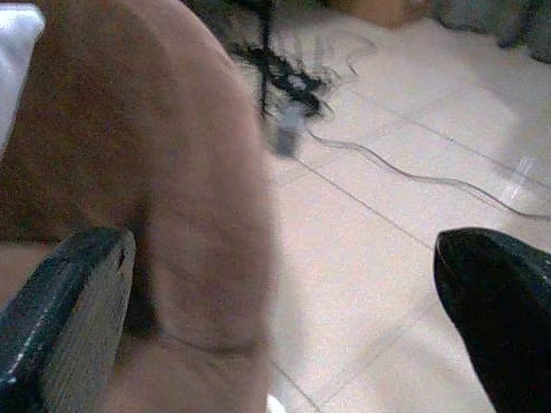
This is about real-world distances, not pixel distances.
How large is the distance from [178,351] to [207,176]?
0.668 feet

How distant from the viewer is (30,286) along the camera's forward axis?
6.8 centimetres

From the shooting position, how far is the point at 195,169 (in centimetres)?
39.7

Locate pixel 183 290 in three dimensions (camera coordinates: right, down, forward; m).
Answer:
(-0.086, 0.079, 0.423)

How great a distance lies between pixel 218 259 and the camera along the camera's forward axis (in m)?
0.396

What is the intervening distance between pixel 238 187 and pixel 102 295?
31.7 cm

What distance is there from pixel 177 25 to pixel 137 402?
0.373 meters

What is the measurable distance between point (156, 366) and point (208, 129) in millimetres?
245

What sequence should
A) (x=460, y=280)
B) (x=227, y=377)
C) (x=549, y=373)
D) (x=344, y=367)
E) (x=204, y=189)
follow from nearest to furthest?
(x=549, y=373), (x=460, y=280), (x=204, y=189), (x=227, y=377), (x=344, y=367)

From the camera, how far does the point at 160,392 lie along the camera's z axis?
0.442 m

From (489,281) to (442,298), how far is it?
0.019 metres

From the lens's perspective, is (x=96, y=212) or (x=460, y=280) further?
(x=96, y=212)

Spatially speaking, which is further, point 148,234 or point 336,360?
point 336,360

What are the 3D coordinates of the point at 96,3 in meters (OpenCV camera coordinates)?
(-0.194, -0.218, 0.482)

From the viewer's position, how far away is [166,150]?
409 mm

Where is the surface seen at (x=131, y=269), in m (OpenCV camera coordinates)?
(-0.033, 0.014, 0.103)

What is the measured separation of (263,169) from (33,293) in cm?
34.7

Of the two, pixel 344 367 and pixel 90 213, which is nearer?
pixel 90 213

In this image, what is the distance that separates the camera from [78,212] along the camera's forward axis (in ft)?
1.723

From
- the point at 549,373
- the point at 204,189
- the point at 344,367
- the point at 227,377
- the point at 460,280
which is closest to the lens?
the point at 549,373

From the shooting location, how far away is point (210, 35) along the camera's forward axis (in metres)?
0.471

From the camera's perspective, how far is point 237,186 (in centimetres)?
39.4

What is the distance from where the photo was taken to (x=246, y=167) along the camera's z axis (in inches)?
15.77
